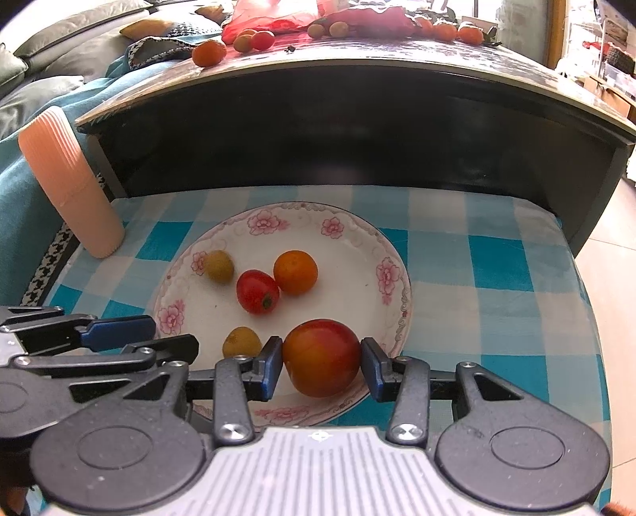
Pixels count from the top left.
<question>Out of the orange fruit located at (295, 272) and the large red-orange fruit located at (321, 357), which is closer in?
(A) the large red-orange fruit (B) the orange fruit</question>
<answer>A</answer>
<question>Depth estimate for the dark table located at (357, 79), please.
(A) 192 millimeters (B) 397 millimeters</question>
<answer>A</answer>
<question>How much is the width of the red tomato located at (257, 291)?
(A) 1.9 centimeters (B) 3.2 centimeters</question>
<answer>B</answer>
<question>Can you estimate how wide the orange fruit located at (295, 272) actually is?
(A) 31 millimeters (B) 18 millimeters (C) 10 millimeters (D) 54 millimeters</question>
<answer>A</answer>
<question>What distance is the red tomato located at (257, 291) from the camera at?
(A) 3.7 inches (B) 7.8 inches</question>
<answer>B</answer>
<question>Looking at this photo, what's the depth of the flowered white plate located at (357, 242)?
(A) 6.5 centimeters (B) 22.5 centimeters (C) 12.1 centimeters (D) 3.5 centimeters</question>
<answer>B</answer>
